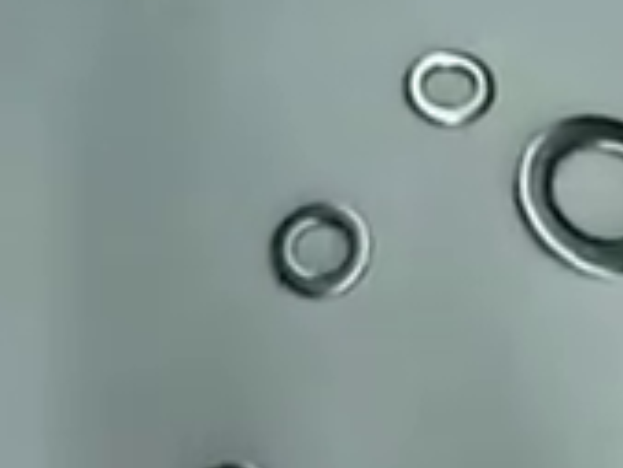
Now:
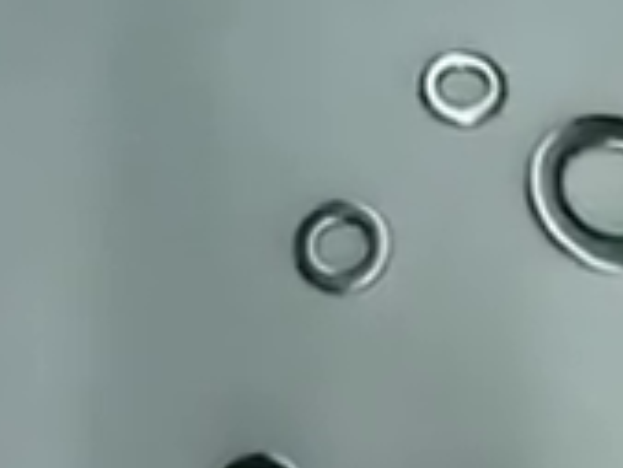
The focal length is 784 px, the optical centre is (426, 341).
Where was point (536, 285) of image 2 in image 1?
[524, 289]
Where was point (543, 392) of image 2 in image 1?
[532, 401]
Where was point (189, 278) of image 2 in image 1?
[163, 281]
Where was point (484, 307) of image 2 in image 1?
[470, 312]
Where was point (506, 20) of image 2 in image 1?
[494, 22]
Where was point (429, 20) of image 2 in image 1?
[415, 20]
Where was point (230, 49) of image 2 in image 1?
[210, 49]
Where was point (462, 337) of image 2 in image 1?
[447, 343]
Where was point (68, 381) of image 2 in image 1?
[36, 387]
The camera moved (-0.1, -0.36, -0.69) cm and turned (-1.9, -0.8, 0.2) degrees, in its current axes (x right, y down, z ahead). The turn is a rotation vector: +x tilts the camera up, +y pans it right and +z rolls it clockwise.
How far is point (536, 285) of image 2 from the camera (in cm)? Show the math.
Same point in image 1: (524, 289)
Lens distortion: small
Corrected for the turn = (524, 289) rotated by (1.9, 0.8, -0.2) degrees = (535, 262)
Shift in y = 262 − 285 = -23 px
Pixels from centre = 262 − 341 = -79 px
Depth = (focal length × move down − pixels from centre × move ahead) / shift = (784 × (-0.36) − (-79) × (-0.69)) / (-23) = (-282.24 − 54.51) / (-23) = -336.75 / (-23) = 14.6 cm
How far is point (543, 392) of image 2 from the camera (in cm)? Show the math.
Same point in image 1: (532, 401)
Lens distortion: small
Corrected for the turn = (532, 401) rotated by (1.9, 0.8, -0.2) degrees = (543, 375)
Shift in y = 375 − 392 = -17 px
Pixels from centre = 375 − 341 = 34 px
Depth = (focal length × move down − pixels from centre × move ahead) / shift = (784 × (-0.36) − 34 × (-0.69)) / (-17) = (-282.24 − (-23.46)) / (-17) = -258.78 / (-17) = 15.2 cm
